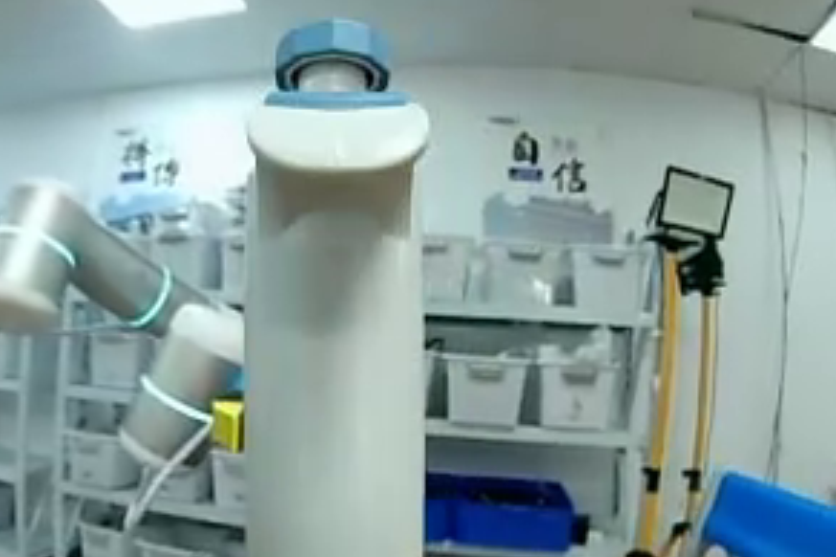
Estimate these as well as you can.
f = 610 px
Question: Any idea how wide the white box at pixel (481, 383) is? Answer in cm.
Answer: 25 cm

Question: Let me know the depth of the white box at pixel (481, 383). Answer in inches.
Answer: 78 in

